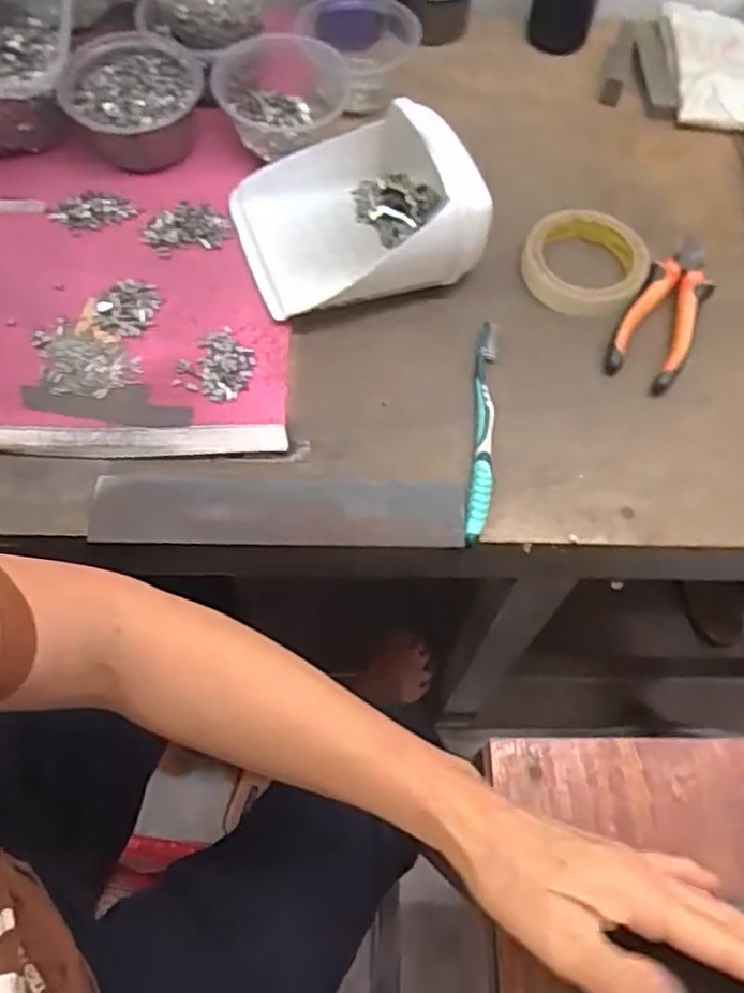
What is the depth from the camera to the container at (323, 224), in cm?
57.0
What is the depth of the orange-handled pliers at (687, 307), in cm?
57.9
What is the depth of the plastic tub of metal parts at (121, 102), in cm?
64.6
